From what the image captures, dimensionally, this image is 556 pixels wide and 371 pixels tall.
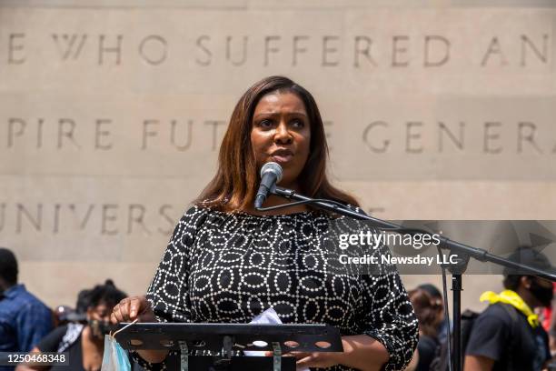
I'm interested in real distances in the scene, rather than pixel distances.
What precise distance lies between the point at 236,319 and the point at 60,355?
2.09ft

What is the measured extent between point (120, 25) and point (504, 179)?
164 inches

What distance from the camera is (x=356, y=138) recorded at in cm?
2073

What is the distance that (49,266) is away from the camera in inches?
813

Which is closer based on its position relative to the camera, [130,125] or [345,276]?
[345,276]

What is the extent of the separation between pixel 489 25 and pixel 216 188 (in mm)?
13059

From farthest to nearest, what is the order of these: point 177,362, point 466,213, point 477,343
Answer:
point 466,213, point 477,343, point 177,362

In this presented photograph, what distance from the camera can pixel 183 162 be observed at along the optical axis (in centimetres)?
2090

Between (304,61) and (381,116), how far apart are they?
0.95 metres

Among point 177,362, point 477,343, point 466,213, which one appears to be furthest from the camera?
point 466,213

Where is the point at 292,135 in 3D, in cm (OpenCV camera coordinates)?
(5, -18, 758)

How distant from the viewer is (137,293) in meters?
20.6

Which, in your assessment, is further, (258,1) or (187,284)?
(258,1)

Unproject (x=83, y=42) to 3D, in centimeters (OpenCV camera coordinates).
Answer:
(-195, -144, 2119)

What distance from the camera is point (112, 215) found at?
20.7 metres

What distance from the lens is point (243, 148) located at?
7719 millimetres

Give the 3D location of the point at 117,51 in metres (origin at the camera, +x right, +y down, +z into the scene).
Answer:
(-1.61, -1.34, 21.19)

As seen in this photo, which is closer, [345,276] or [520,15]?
[345,276]

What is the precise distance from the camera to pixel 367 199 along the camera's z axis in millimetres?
20548

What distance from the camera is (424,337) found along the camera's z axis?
52.2ft

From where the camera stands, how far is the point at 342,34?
2093 centimetres

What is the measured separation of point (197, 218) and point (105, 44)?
1373cm

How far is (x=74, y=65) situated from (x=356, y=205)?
44.8ft
